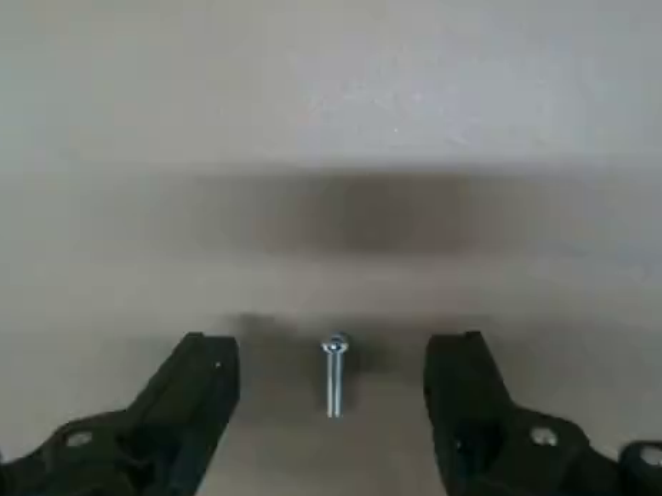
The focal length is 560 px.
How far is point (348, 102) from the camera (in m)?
0.185
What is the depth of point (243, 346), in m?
0.191
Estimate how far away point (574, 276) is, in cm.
18.2
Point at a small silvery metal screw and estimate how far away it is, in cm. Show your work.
Position in the image: (335, 379)
Opposite edges: (335, 333), (335, 418)
Size in pixels = 418 - 333 = 85 px
Physical size ≈ 3.0 cm
Distance = focal length × physical size / size in pixels = 560 × 3.0 / 85 = 19.8 cm
